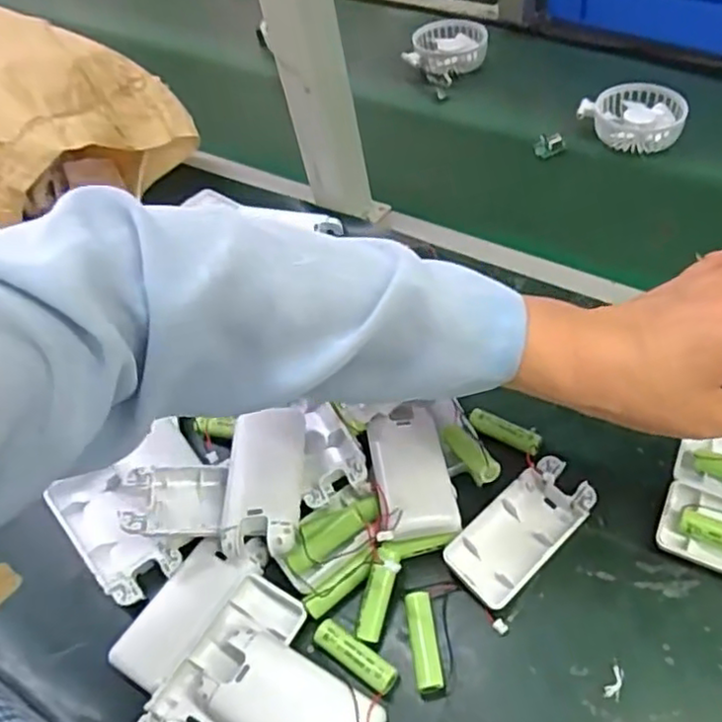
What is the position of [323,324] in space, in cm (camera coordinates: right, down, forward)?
(-1.6, -1.7, 30.4)

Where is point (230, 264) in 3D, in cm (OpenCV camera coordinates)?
(-5.5, -4.3, 29.6)

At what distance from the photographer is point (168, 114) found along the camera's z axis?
0.619 metres

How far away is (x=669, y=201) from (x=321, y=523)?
17.70 inches

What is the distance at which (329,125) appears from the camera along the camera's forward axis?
0.540 metres

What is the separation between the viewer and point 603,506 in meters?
0.393

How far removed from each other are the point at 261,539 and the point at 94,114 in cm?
39.5

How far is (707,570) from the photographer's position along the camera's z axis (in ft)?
1.177

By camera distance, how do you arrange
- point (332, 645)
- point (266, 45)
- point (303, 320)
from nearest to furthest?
point (303, 320) → point (332, 645) → point (266, 45)

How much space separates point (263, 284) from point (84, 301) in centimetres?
6.9

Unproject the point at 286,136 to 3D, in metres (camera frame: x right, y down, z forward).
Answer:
(-0.088, -0.280, 0.832)

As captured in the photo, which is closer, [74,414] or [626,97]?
[74,414]

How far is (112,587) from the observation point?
1.359 ft

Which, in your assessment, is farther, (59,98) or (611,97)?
(611,97)

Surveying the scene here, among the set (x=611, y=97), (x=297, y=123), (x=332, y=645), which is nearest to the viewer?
(x=332, y=645)

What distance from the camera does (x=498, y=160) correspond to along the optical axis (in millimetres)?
659

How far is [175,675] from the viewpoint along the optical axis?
37.4cm

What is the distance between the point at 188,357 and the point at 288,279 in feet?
0.189

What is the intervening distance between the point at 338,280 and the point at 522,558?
0.206m

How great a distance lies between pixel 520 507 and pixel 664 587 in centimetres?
9.2

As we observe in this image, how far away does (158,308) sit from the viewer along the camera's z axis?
297mm

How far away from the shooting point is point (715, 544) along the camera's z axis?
14.13 inches

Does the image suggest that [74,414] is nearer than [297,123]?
Yes
